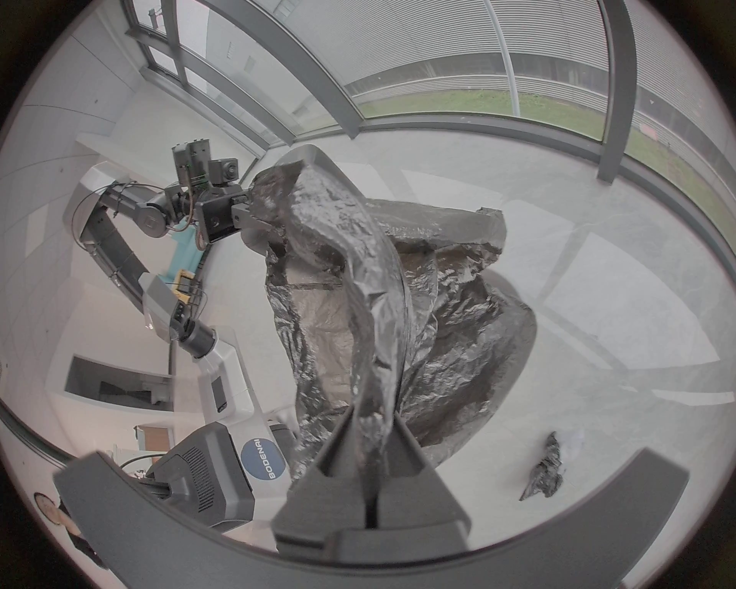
**What is the true 3D distance from point (224, 311) to point (445, 179)?
[a] 6.4 feet
[b] 1.6 feet
[c] 4.0 feet
[d] 2.5 feet**
a

**What's the 3D distance point (241, 316) to point (237, 268)?
[a] 0.3 feet
[b] 0.6 feet
[c] 2.0 feet
[d] 1.1 feet**
c

**Can you tell how far point (461, 155) is from the camera?
[a] 1.2 feet
[b] 0.3 feet
[c] 0.6 feet
[d] 2.3 feet**
d

**does point (241, 316) sit further than 2 feet away from the lens
[a] Yes
[b] No**
a

**Straight-line distance, point (314, 135) to point (461, 155)?
[a] 5.4 feet
[b] 9.6 feet**
a

**Where along the depth axis is point (314, 135), counting from the camera?
[a] 8.1 feet
[b] 12.5 feet
[c] 5.3 feet
[d] 3.4 feet**
c

**Is point (268, 313) or point (224, 311) the nearer one?
[a] point (268, 313)
[b] point (224, 311)**
a

